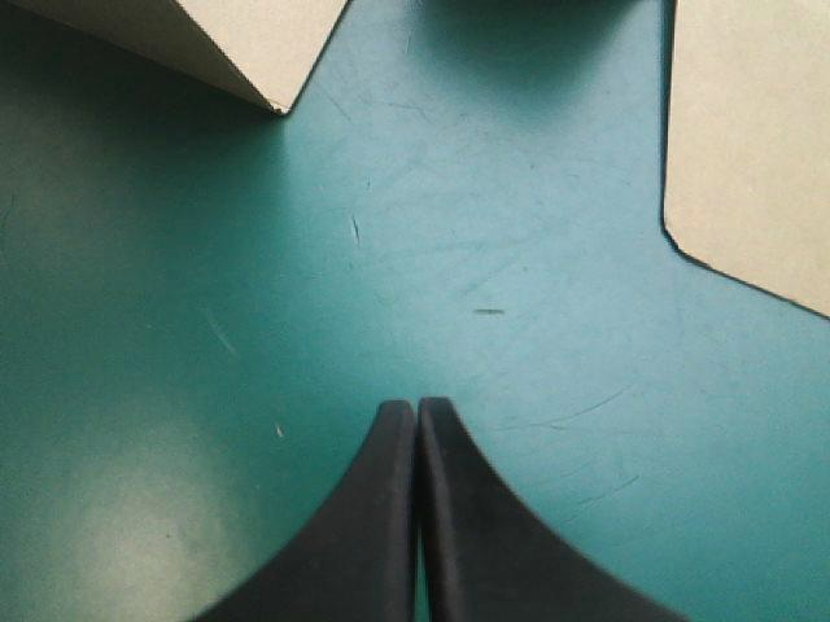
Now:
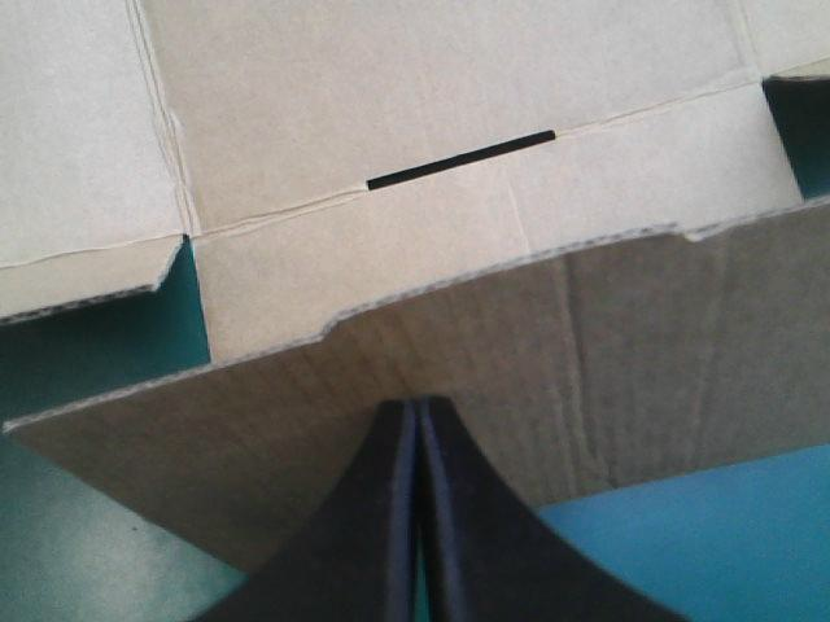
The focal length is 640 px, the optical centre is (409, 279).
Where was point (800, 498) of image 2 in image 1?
out of view
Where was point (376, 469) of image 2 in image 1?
on the gripper
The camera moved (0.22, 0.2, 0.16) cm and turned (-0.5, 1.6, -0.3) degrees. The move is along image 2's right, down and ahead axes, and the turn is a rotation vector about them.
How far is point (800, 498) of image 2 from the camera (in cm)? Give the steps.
Same point in image 1: out of view, so can't triangulate
Depth by eye ≈ 19.0 cm
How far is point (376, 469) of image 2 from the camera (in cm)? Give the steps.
Same point in image 1: it moves with the camera, so can't triangulate
Depth by eye ≈ 9.0 cm
